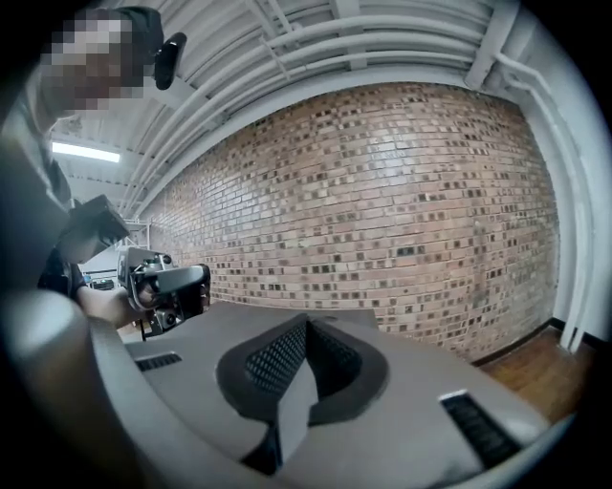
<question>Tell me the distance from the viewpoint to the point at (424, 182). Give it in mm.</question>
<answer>696 millimetres</answer>
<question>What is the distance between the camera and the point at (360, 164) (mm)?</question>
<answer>823 millimetres</answer>
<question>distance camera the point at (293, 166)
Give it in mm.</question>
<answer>976 millimetres</answer>
